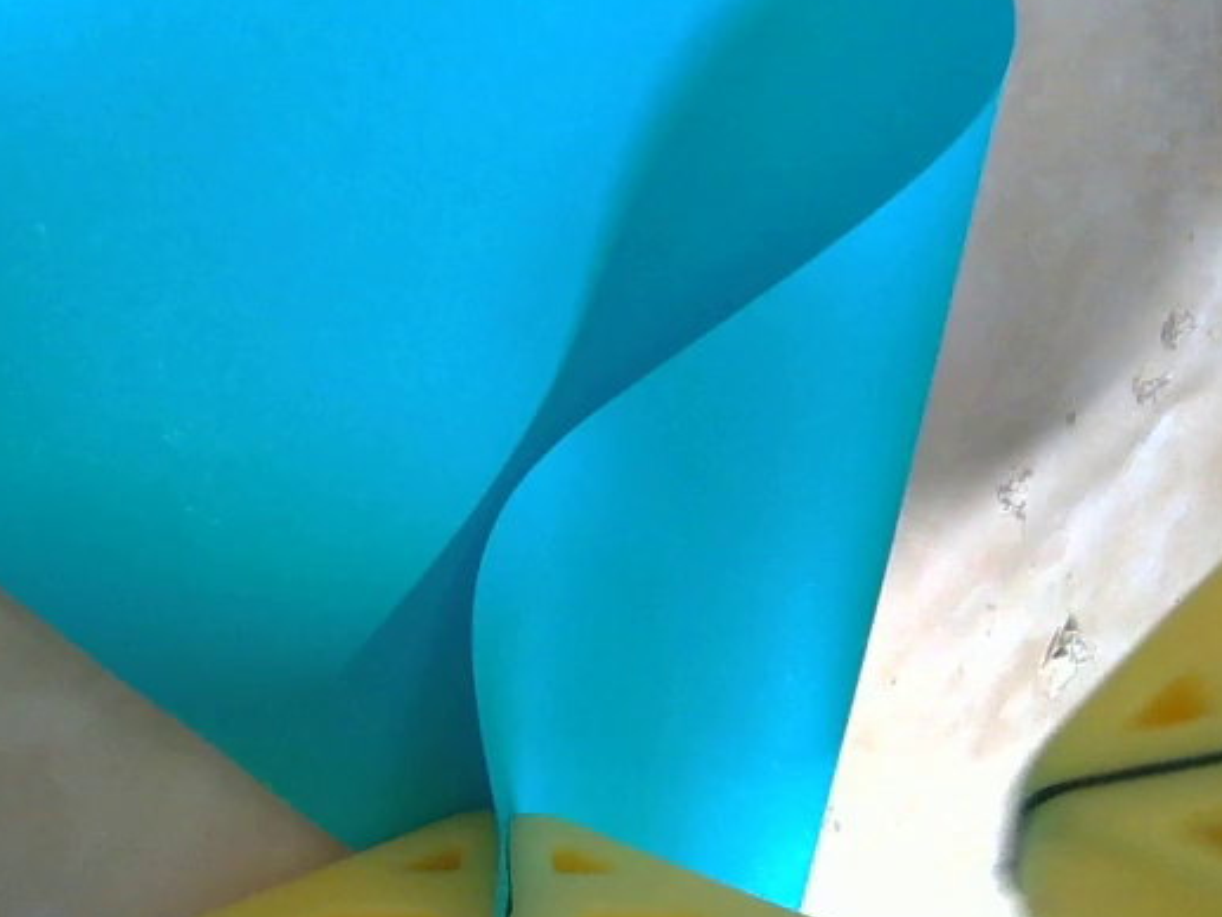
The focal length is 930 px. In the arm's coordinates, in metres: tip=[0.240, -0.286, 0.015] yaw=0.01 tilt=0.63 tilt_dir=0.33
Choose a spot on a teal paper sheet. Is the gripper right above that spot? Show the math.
Teal paper sheet: pixel (410, 343)
Going straight down, the gripper lands at: (500, 849)
Error right in the image ~ -0.010 m
Error up in the image ~ 0.051 m
Image right, in the arm's axes = (cos(yaw), sin(yaw)) = (cos(0.01), sin(0.01)) = (1.000, 0.010)
Image up, in the arm's axes = (-sin(yaw), cos(yaw)) = (-0.010, 1.000)
Move = error right * image right + error up * image up = -0.010 * (1.000, 0.010) + 0.051 * (-0.010, 1.000) = (-0.011, 0.051) m
Target = tip + move = (0.240, -0.286) + (-0.011, 0.051) = (0.229, -0.235) m
Length of the move = sqrt((-0.011)**2 + 0.051**2) = 0.052 m
Lined up (within 0.02 m)? 0.052 >= 0.02, so no
